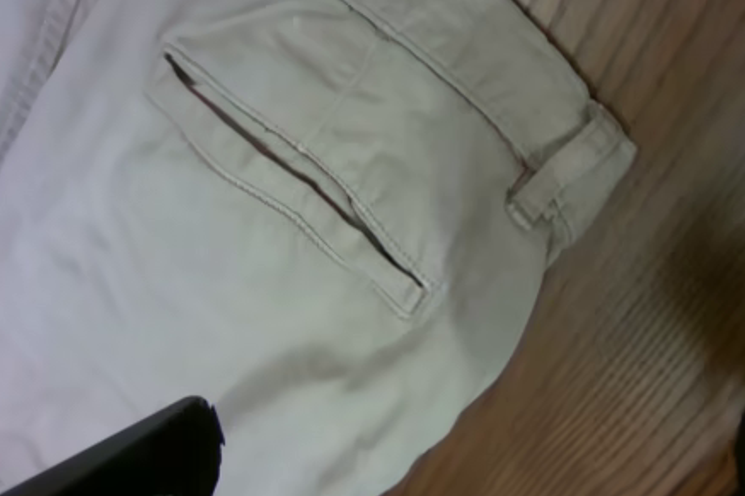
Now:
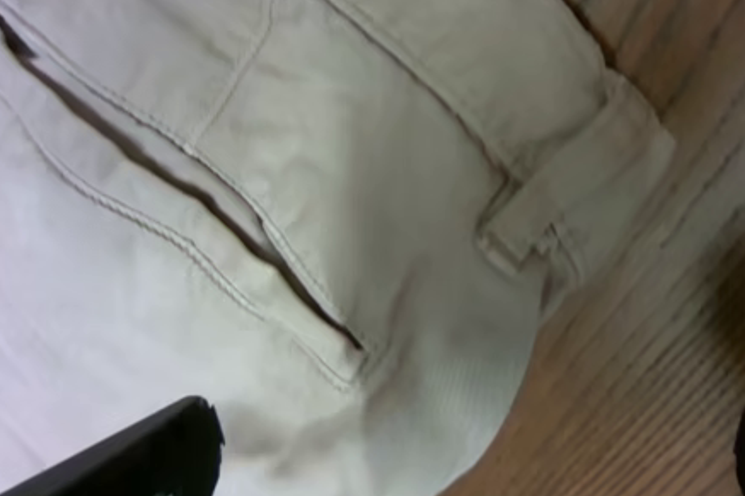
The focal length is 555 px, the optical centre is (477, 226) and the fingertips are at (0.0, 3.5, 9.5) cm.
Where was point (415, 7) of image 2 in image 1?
[468, 57]
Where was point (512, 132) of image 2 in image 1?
[530, 137]
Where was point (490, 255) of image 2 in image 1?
[515, 215]
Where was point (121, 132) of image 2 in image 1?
[254, 136]
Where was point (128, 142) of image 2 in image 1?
[258, 143]
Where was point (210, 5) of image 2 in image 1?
[327, 52]
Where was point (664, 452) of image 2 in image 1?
[634, 387]
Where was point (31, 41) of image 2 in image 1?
[193, 73]
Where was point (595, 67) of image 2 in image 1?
[583, 98]
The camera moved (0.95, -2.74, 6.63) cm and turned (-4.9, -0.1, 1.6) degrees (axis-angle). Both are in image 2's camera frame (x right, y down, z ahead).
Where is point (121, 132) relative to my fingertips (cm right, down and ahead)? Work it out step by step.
In image 1: (254, 136)
Lens distortion: small
With the camera's turn undone = (254, 136) rotated by (4.9, 0.1, -1.6) degrees = (248, 93)
Parallax in x = 248 - 121 = 127 px
Pixels from centre = 248 - 477 = -229 px
Depth = (focal length × move right - pixels from centre × move ahead) / parallax = (555 × 0.95 - (-229) × 6.63) / 127 = (527.25 - (-1518.27)) / 127 = 2045.52 / 127 = 16.1 cm
Right of the camera = (x - centre x) × depth / focal length = (121 - 477) × 16.1 / 555 = -10.3 cm
Down from the camera = (y - centre y) × depth / focal length = (132 - 226) × 16.1 / 555 = -2.7 cm
Offset = (right, down, depth) - fingertips = (-10.3, -2.7, 16.1) - (0.0, 3.5, 9.5) = (-10.3, -6.2, 6.6) cm
Between the fingers? no
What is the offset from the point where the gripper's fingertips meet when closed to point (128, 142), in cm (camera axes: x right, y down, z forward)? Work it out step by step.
In image 1: (258, 143)
Lens distortion: small
With the camera's turn undone = (258, 143) rotated by (4.9, 0.1, -1.6) degrees = (253, 100)
Parallax in x = 253 - 128 = 125 px
Pixels from centre = 253 - 477 = -224 px
Depth = (focal length × move right - pixels from centre × move ahead) / parallax = (555 × 0.95 - (-224) × 6.63) / 125 = (527.25 - (-1485.12)) / 125 = 2012.37 / 125 = 16.1 cm
Right of the camera = (x - centre x) × depth / focal length = (128 - 477) × 16.1 / 555 = -10.1 cm
Down from the camera = (y - centre y) × depth / focal length = (142 - 226) × 16.1 / 555 = -2.4 cm
Offset = (right, down, depth) - fingertips = (-10.1, -2.4, 16.1) - (0.0, 3.5, 9.5) = (-10.1, -5.9, 6.6) cm
Between the fingers? no
